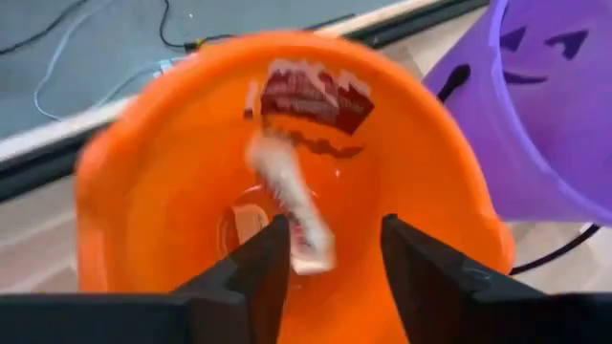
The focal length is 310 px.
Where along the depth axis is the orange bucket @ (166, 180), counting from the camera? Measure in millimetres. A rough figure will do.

145 mm.

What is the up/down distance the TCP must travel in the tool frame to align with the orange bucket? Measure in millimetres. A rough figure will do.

Up 4 mm.

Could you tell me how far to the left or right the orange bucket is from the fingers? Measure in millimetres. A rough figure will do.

Left 77 mm.

